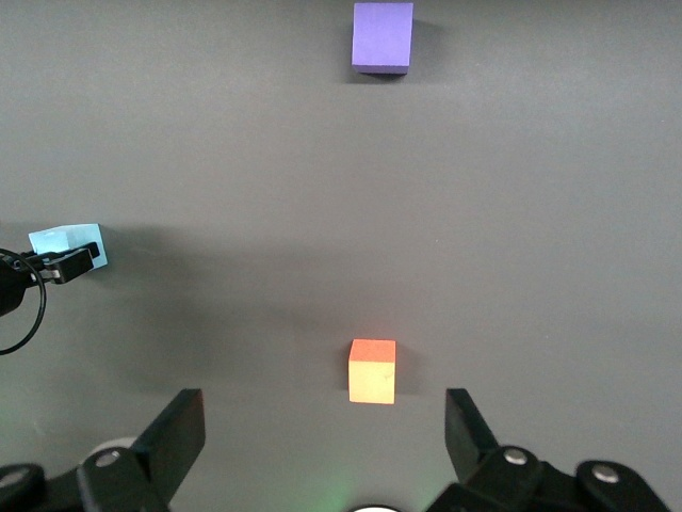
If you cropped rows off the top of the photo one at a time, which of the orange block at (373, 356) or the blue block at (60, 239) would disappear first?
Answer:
the blue block
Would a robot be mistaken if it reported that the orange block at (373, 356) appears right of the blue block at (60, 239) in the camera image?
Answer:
no
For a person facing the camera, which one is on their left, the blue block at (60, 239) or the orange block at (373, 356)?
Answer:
the orange block
